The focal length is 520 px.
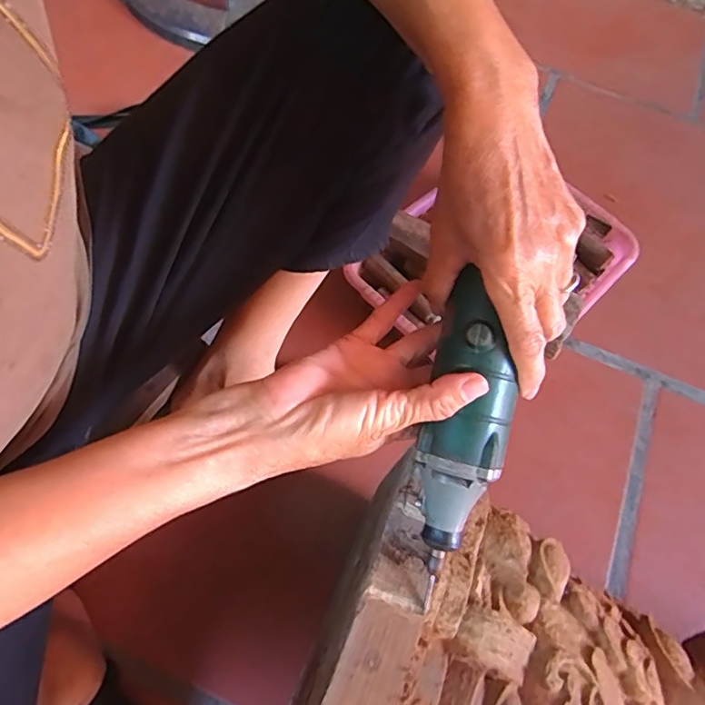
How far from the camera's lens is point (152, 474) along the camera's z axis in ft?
0.889

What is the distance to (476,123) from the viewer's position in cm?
26.2

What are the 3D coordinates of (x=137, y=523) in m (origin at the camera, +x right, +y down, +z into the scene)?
(-0.110, 0.087, 0.267)

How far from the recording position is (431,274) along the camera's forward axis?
31.2 centimetres

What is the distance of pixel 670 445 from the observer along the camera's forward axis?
24.35 inches

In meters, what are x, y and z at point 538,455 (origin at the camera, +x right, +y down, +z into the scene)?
(0.214, 0.119, 0.604)

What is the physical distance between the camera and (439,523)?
1.016 feet

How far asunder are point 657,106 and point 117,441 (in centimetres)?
105.4

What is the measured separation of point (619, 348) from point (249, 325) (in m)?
0.478

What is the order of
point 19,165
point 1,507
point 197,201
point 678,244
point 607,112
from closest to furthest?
point 19,165 < point 1,507 < point 197,201 < point 678,244 < point 607,112

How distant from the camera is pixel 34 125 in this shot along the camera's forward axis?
206mm

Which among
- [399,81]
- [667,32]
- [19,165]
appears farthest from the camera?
[667,32]

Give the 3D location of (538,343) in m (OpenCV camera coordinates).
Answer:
(0.101, -0.005, 0.285)

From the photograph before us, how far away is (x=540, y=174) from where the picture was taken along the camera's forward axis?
0.904ft

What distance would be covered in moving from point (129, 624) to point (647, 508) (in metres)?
0.555

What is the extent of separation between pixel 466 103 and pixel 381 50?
0.082 m

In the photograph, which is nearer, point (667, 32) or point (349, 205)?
point (349, 205)

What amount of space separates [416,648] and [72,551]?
0.200 meters

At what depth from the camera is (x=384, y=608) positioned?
1.040 ft

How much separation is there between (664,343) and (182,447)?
64.1cm

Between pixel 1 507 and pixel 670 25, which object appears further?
pixel 670 25

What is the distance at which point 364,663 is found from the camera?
0.991 feet

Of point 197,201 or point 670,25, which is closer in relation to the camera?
point 197,201
